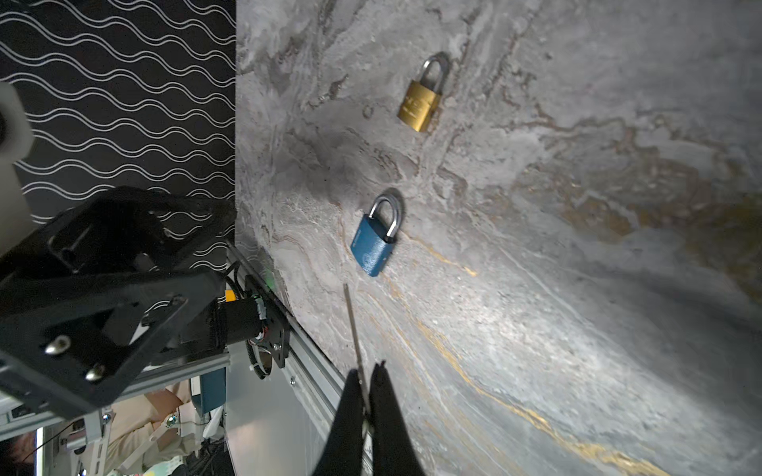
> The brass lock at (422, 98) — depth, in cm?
It's about 17.3 cm away.
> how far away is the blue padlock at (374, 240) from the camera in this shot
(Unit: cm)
The camera is 21.0 cm from the blue padlock at (374, 240).
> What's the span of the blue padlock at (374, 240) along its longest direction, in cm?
It comes to about 6.2 cm.
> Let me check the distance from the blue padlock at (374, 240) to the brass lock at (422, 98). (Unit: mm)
approx 100 mm
